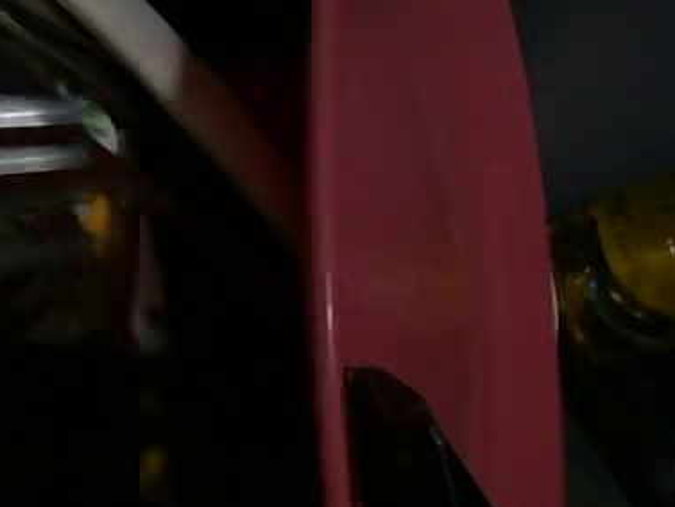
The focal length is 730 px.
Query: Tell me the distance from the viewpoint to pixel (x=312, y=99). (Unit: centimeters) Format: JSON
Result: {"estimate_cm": 6.8}
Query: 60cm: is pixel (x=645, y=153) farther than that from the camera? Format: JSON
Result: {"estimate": false}
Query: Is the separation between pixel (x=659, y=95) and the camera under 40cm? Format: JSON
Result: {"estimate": true}
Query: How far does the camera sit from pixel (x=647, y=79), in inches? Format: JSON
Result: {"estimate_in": 9.7}
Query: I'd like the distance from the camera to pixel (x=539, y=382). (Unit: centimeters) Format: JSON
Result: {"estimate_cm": 22.1}
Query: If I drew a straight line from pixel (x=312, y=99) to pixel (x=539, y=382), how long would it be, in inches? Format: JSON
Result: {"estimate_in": 6.8}
